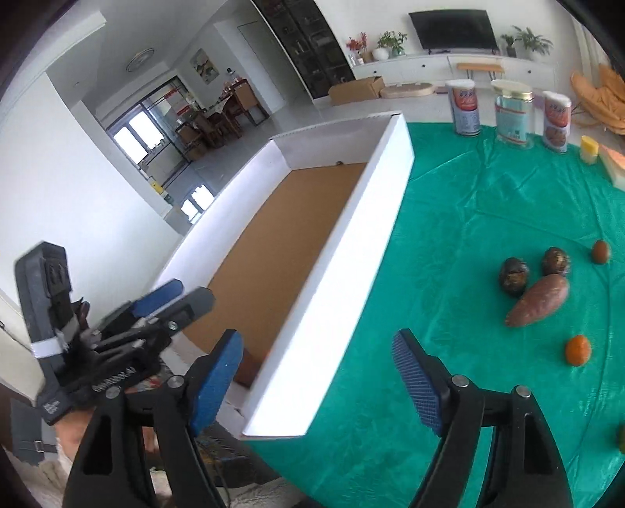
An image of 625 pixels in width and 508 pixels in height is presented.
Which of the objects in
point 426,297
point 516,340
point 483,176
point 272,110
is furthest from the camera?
point 272,110

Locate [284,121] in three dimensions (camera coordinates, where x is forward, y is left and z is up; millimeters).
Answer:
(2875, 437, 2061)

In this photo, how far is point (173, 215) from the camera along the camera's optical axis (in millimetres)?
2640

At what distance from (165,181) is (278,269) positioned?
500.8 cm

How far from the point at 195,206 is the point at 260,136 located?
1.381 metres

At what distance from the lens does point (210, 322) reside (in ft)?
1.123

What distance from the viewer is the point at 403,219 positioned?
0.986ft

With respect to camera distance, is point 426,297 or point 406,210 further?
point 406,210

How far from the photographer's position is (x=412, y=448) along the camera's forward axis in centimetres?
14.9

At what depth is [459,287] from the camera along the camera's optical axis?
21.6 centimetres

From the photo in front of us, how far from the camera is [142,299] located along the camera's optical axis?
165 millimetres

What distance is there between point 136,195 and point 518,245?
219.4 centimetres

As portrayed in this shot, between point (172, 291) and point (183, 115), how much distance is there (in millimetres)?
5528

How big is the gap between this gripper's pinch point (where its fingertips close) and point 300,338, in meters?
0.042

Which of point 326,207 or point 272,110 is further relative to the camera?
point 272,110

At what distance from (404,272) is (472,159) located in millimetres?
253

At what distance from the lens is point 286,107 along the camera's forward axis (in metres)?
3.462

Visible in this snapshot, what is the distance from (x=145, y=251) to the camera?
5.482 feet

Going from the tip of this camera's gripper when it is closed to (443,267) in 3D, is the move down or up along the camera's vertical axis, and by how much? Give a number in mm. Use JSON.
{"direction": "up", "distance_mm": 39}

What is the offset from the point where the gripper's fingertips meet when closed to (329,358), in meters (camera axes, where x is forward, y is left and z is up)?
(0.081, -0.012, -0.046)

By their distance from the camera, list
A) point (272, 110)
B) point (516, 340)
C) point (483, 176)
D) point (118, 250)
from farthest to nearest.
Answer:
point (272, 110) → point (118, 250) → point (483, 176) → point (516, 340)

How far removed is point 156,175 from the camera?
3853mm

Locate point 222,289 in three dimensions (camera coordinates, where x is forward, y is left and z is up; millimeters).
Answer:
(376, 154, -33)

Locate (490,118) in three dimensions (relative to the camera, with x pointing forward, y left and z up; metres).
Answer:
(1.165, -1.311, 1.132)

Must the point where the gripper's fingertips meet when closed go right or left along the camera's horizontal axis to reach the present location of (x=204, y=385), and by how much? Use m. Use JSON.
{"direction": "left", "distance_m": 0.039}

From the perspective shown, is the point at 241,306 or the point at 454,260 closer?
the point at 454,260
